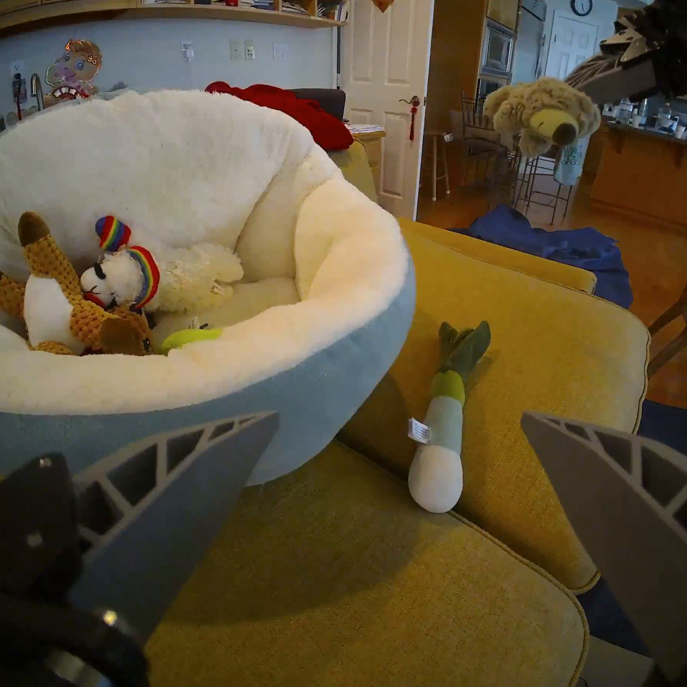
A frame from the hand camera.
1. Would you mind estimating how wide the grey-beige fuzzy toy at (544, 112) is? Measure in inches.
I'd put it at 3.0 inches.
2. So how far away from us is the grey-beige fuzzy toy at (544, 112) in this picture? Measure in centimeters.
The camera is 27.1 centimeters from the grey-beige fuzzy toy at (544, 112).
